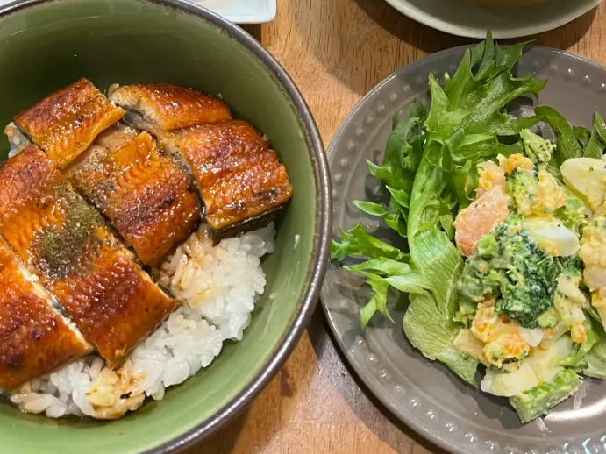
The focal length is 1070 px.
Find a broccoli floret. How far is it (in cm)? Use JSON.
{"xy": [512, 274], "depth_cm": 42.4}
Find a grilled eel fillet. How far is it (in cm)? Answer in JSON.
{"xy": [74, 252], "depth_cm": 40.5}
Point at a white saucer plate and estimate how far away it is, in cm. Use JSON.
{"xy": [438, 3], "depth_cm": 49.7}
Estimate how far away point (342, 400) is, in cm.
43.8
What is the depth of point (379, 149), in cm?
46.7
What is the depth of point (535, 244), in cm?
43.0
